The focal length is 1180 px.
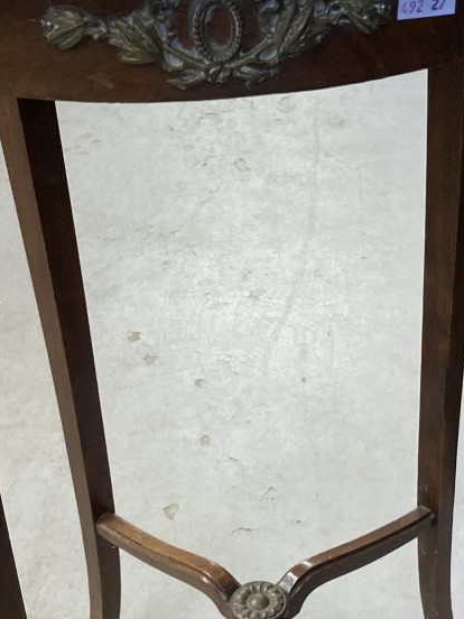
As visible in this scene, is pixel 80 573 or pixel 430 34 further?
pixel 80 573

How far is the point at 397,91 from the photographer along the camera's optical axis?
3.03 meters

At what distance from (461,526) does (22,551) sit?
62 cm

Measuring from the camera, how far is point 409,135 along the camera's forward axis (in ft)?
9.14

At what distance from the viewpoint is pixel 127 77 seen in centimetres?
68

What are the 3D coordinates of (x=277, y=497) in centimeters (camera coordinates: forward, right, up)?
(171, 7, -27)

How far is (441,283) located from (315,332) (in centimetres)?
86

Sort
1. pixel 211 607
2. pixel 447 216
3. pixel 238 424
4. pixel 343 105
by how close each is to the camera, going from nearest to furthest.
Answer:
pixel 447 216
pixel 211 607
pixel 238 424
pixel 343 105

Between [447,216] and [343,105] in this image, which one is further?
[343,105]

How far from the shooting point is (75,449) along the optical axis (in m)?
1.31

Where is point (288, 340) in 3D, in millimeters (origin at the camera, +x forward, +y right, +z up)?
(2051, 98, -54)

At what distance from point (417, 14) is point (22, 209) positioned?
595 millimetres

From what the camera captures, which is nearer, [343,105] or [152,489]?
[152,489]

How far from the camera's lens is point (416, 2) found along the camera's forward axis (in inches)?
26.4

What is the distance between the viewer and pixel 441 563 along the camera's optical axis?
54.5 inches

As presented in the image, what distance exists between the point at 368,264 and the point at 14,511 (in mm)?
873

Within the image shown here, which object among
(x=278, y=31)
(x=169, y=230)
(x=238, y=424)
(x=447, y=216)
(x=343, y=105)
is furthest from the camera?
(x=343, y=105)

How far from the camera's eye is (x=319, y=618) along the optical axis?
1.52 metres

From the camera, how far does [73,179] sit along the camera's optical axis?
268 cm

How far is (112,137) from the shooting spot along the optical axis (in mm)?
2863

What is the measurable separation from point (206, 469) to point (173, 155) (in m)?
1.15

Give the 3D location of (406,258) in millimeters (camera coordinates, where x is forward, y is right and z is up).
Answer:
(2268, 333, 96)

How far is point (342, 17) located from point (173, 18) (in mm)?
92
